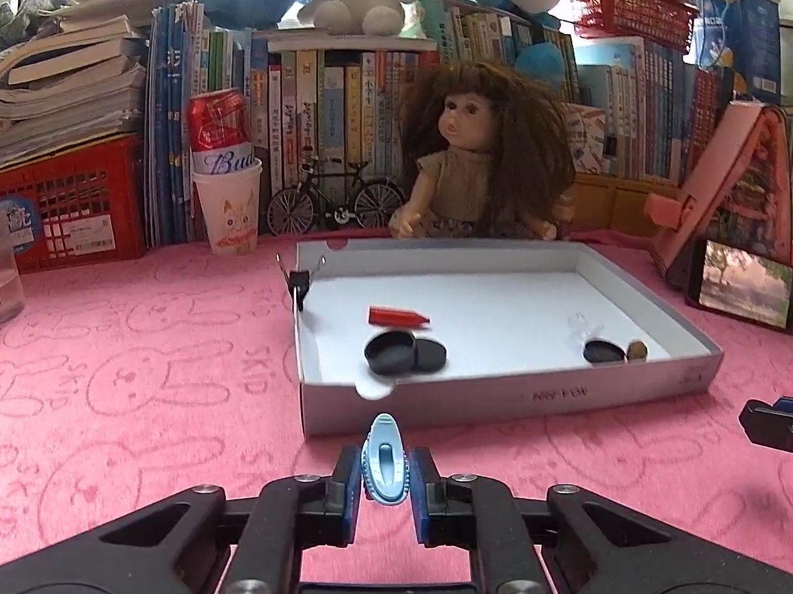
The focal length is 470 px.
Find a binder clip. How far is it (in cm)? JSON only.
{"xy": [298, 279], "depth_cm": 34.2}
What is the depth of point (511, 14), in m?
0.52
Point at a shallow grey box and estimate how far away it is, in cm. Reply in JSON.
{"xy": [510, 311], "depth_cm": 39.0}
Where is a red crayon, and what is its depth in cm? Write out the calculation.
Pixel: (382, 316)
Opposite edges: (369, 315), (428, 322)
Apparent size = sqrt((428 - 369)**2 + (322 - 315)**2) = 59 px
True size ~ 4.5 cm
Distance from the camera = focal length * true size / apparent size = 470 * 4.5 / 59 = 35.8 cm
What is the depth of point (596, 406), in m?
0.28
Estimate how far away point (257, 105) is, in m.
0.49
